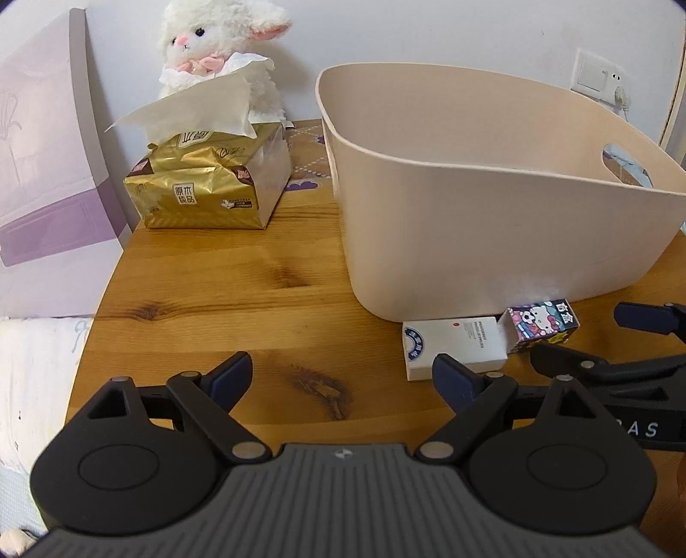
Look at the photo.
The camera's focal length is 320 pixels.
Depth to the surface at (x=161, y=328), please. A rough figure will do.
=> 0.20 metres
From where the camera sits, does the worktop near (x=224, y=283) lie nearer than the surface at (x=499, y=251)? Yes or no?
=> No
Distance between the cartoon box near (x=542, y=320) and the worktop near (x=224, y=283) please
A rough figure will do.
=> 0.22 metres
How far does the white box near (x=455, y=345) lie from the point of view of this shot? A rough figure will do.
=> 0.17 metres
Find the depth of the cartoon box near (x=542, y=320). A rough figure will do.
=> 0.17 metres
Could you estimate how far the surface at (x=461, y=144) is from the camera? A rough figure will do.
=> 0.29 metres
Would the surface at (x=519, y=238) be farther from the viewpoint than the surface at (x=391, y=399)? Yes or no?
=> No
